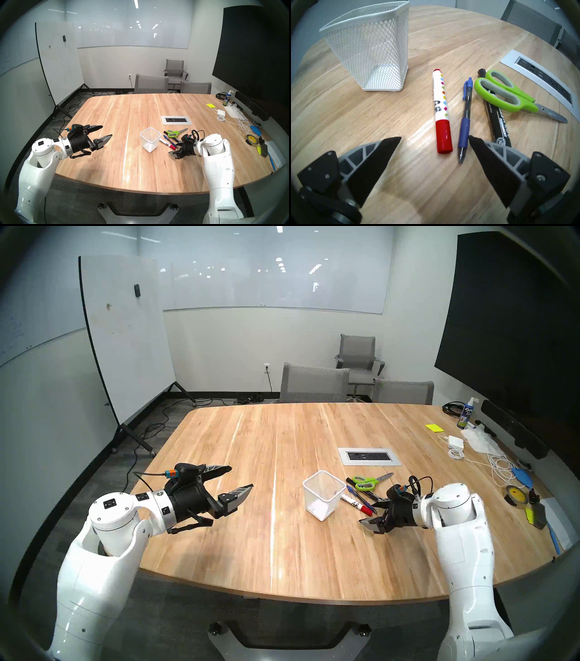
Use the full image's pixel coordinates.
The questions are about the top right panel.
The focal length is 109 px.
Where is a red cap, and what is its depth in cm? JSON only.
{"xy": [444, 137], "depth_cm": 11.8}
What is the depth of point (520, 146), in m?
0.127
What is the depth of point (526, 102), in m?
0.139
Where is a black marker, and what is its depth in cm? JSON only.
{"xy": [497, 120], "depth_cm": 13.1}
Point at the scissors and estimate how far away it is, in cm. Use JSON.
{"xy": [509, 95], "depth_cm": 14.5}
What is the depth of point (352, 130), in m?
0.134
